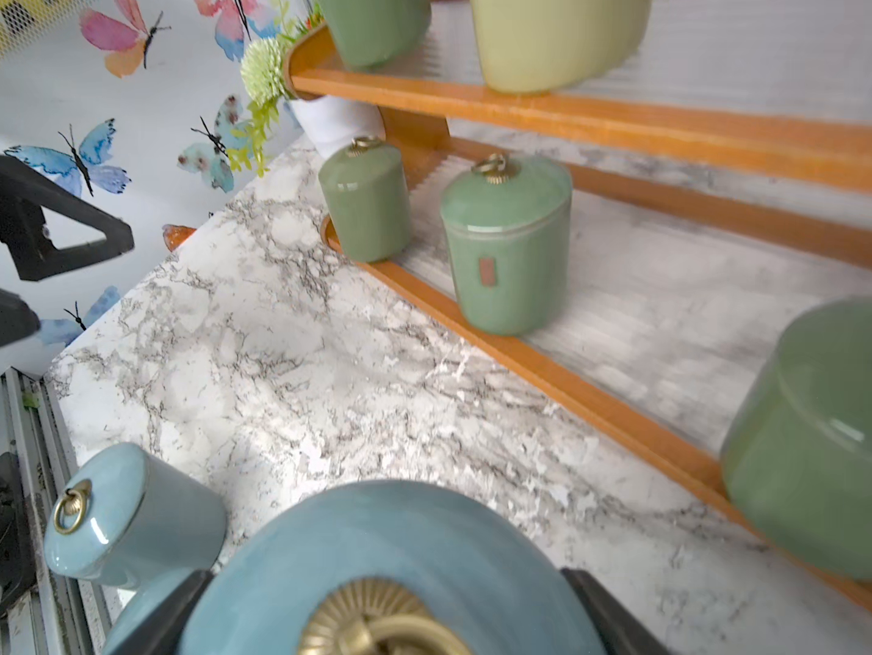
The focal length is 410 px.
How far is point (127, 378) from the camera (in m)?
0.492
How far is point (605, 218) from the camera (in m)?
0.341
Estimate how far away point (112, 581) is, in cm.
26.1
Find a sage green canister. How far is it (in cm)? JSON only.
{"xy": [507, 202], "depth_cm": 23.5}
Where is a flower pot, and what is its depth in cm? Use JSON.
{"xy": [336, 120], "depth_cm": 44.3}
